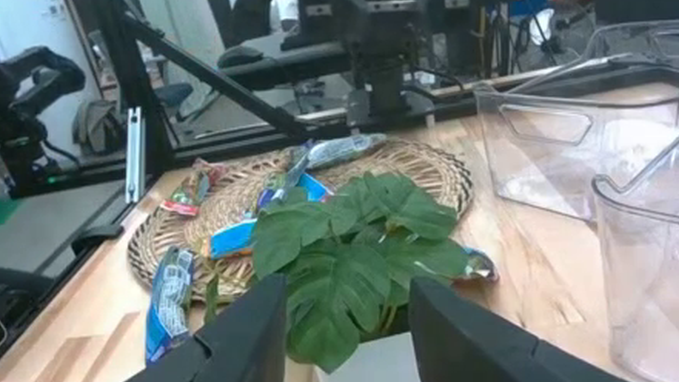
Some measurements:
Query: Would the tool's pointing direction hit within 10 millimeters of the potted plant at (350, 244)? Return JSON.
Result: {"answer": false}
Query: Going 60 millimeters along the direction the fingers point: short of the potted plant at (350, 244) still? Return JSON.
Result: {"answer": true}
